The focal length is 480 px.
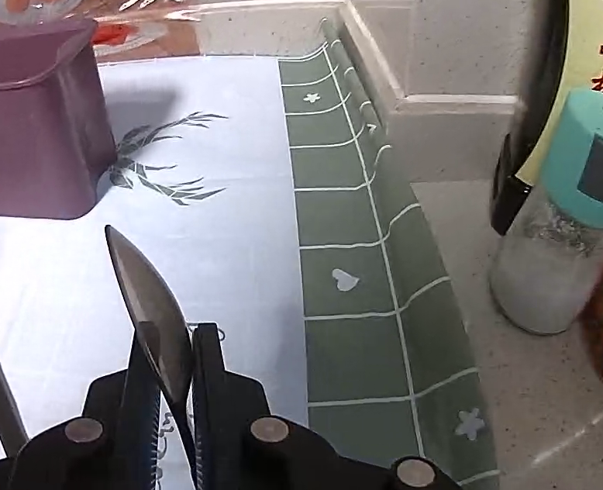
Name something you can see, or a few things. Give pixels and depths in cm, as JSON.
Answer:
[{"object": "salt shaker", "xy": [566, 215], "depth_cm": 19.1}, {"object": "metal knife", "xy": [147, 299], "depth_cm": 10.8}]

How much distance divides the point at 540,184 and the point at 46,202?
0.943 ft

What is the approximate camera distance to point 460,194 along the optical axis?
31.5cm

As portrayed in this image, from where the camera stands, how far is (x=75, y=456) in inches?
2.45

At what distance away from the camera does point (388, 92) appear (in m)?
0.30

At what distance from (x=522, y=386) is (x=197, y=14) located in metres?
0.41

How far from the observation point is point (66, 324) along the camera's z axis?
232mm

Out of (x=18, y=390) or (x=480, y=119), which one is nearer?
(x=18, y=390)

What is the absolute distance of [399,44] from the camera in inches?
11.30

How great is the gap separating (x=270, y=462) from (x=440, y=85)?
270 millimetres

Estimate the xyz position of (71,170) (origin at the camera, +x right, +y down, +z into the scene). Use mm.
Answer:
(-139, -45, 265)

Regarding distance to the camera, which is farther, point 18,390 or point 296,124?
point 296,124

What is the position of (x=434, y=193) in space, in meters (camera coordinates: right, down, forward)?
(0.091, -0.033, 0.315)

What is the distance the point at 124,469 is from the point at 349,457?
146 mm

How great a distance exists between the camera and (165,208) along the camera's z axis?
0.968ft

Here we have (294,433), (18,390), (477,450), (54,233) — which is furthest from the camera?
(54,233)

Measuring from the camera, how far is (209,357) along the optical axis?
10.1cm

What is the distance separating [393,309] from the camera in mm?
247
